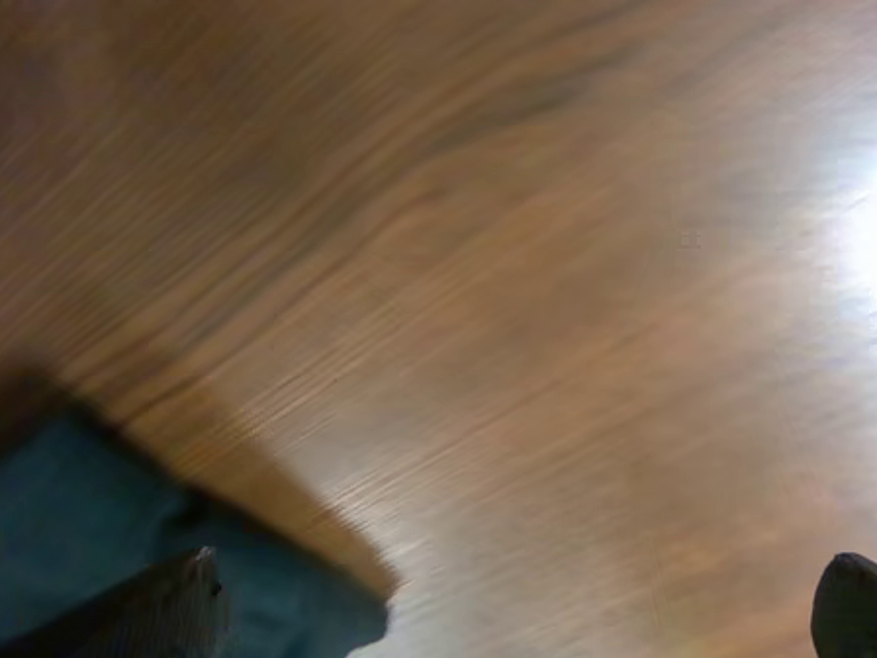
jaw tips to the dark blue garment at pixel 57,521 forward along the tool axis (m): 0.12
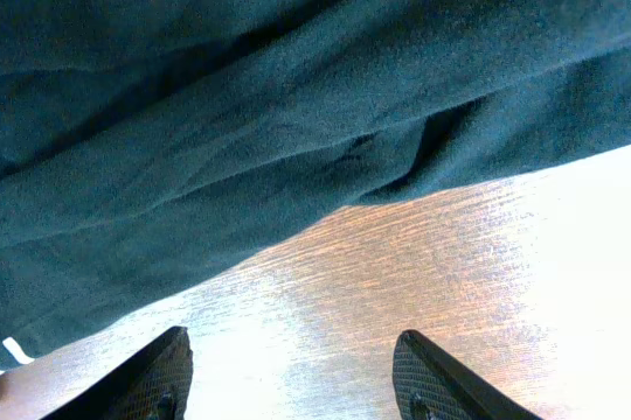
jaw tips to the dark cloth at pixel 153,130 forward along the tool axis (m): 0.10
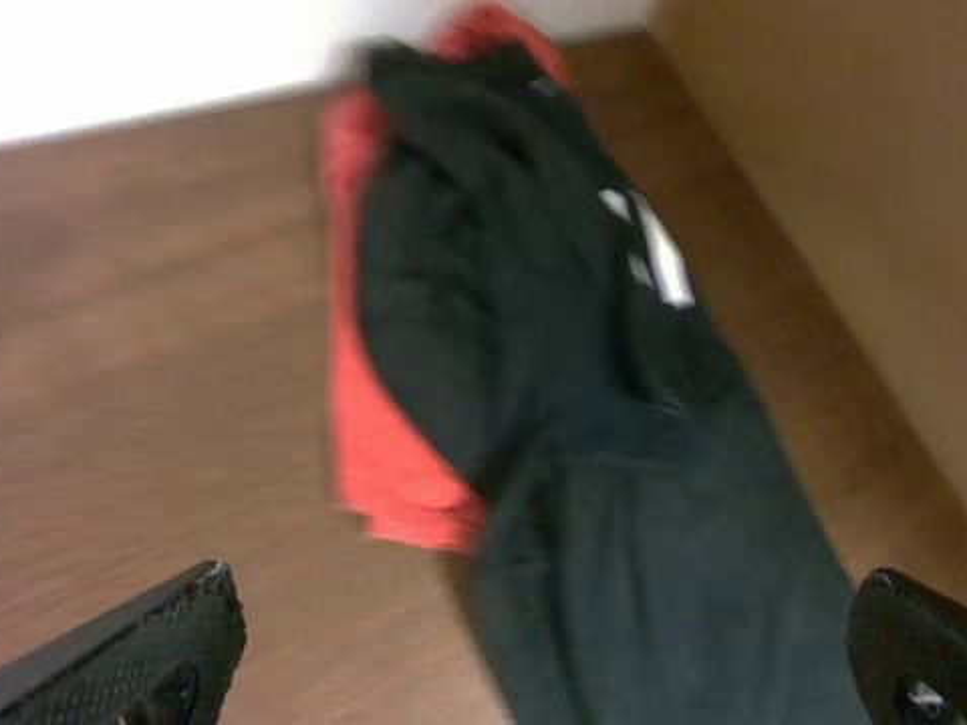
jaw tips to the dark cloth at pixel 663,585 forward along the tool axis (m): 0.22
